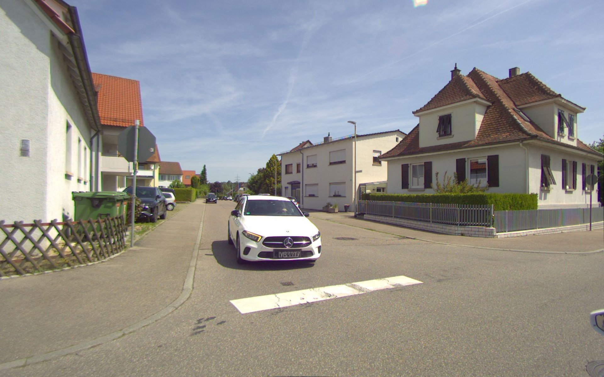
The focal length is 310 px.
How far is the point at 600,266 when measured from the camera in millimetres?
6878

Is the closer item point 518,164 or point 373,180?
point 518,164

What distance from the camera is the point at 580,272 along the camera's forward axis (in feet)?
20.8

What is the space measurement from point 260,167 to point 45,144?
2212 inches

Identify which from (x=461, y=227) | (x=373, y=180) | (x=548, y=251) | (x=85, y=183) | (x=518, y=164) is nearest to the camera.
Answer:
(x=548, y=251)

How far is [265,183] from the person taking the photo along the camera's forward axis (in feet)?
161

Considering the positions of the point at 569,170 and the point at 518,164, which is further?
the point at 569,170

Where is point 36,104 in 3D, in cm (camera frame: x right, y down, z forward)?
(-538, -166, 623)

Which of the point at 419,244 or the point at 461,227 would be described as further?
the point at 461,227

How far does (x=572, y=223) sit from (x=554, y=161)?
3.62 meters

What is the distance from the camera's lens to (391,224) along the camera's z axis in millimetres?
15420

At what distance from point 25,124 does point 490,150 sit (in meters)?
19.1

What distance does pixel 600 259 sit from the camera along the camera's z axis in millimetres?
7846

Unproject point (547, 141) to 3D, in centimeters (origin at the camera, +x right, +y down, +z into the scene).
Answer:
(1270, -248, 1619)

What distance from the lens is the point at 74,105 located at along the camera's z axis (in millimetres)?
10563

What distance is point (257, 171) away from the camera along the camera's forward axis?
62.3 m

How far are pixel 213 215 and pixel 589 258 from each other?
1869 centimetres

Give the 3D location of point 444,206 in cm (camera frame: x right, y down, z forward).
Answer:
(609, 65, 1343)

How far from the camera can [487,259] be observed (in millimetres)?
7391

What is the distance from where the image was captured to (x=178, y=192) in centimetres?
4546

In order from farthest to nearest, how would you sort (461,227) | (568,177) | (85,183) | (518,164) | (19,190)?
(568,177) > (518,164) > (85,183) > (461,227) > (19,190)

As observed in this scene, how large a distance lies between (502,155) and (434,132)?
4.44 metres

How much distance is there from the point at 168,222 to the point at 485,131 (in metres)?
17.4
